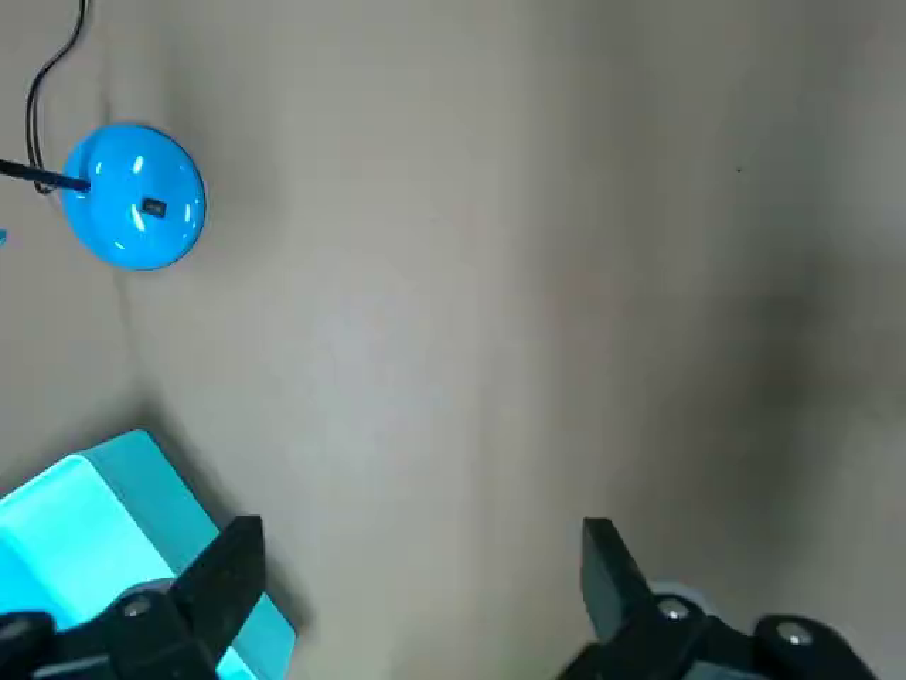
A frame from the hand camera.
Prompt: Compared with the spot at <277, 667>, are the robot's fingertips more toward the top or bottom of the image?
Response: Top.

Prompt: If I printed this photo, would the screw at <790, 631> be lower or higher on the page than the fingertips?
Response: Lower.

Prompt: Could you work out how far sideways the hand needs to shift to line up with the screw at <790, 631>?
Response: 6.5 cm right.

